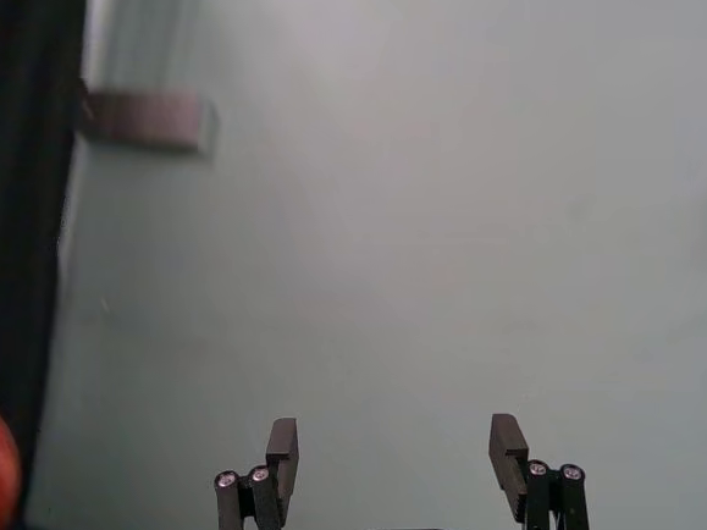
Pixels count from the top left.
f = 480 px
Prompt: Between the wall at pixel (398, 266) and the spot at pixel (613, 368), how far is it?
1. 154 mm
2. 317 mm
3. 221 mm
4. 454 mm
Response: 2

Prompt: Between the spot at pixel (108, 166) and the spot at pixel (172, 508), how far is it?
1. 1892 mm
2. 605 mm
3. 342 mm
4. 1070 mm
Response: 2

Prompt: Between the spot at pixel (99, 261) and the spot at pixel (115, 420), how far is it?
1. 511 mm
2. 282 mm
3. 927 mm
Response: 2

Prompt: Between the spot at pixel (171, 37) and the spot at pixel (141, 440), how far is it?
1. 705 mm
2. 477 mm
3. 323 mm
Response: 1

Prompt: Who's farther from the camera here, the wall at pixel (398, 266) or the spot at pixel (141, 440)?
1. the spot at pixel (141, 440)
2. the wall at pixel (398, 266)
Response: 1

Prompt: Compare the depth of the spot at pixel (171, 37) and the spot at pixel (613, 368). Which is farther?
1. the spot at pixel (171, 37)
2. the spot at pixel (613, 368)
Response: 1

Prompt: I want to know how far the spot at pixel (108, 166) is from the camera.
1. 1735 mm
2. 440 mm
3. 3448 mm
4. 873 mm
Response: 4

